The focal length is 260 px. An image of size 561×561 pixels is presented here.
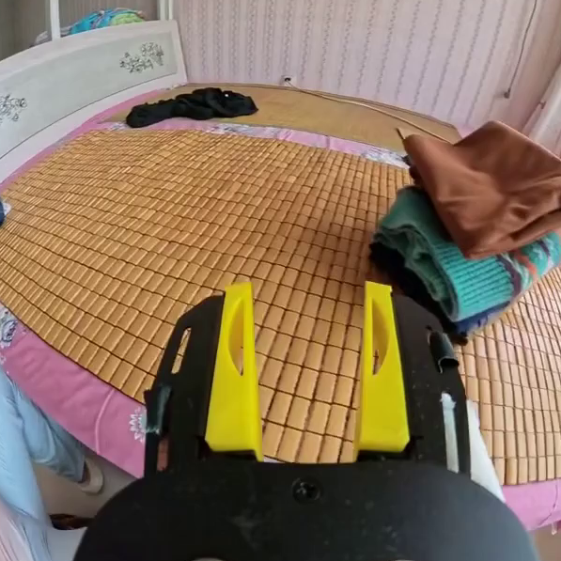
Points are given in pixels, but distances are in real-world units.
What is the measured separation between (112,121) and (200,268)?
1299 mm

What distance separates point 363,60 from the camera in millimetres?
1316

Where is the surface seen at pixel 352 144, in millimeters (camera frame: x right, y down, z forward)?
(261, -512, 892)

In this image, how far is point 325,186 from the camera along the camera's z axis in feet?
2.172

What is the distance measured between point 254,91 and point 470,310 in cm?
175.2

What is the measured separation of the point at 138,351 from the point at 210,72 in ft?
7.016

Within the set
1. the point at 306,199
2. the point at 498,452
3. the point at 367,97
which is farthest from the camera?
the point at 367,97

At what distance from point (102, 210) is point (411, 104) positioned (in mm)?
1854

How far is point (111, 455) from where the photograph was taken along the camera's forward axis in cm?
26.1

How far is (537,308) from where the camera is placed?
41.0cm

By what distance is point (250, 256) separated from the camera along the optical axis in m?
0.484

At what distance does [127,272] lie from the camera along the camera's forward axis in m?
0.456

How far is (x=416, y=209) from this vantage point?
38.6cm

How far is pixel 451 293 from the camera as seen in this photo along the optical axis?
0.994ft

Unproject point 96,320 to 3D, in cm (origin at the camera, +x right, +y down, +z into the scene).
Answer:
(-31.1, 6.5, 38.6)

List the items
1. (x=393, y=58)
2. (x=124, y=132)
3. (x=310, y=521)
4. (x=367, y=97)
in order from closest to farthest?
(x=310, y=521)
(x=124, y=132)
(x=393, y=58)
(x=367, y=97)

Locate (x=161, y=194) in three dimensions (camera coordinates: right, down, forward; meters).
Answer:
(-0.309, -0.219, 0.626)

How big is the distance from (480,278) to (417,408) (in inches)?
13.00

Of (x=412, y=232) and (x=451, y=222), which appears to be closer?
(x=451, y=222)

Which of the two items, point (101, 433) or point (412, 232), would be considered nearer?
point (101, 433)

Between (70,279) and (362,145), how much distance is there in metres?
0.994

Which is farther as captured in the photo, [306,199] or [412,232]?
[306,199]

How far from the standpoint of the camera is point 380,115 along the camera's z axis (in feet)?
4.075
